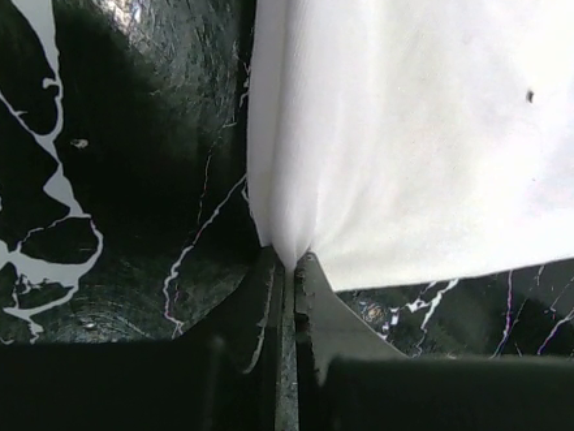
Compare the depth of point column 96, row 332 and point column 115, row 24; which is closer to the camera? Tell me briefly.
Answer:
The closer one is point column 115, row 24.
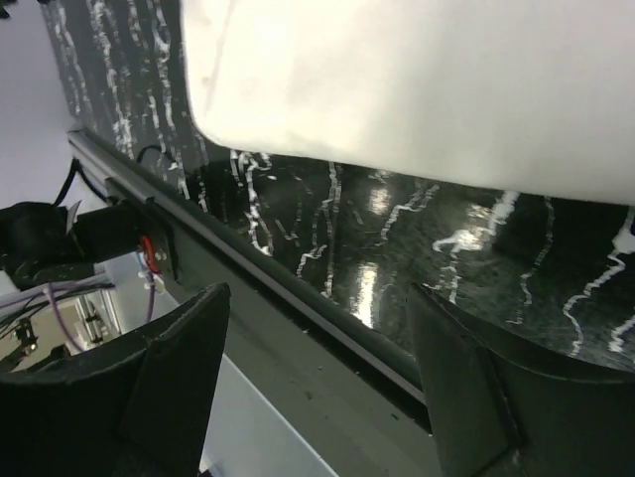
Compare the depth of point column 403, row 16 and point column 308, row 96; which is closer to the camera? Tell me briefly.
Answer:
The closer one is point column 403, row 16.
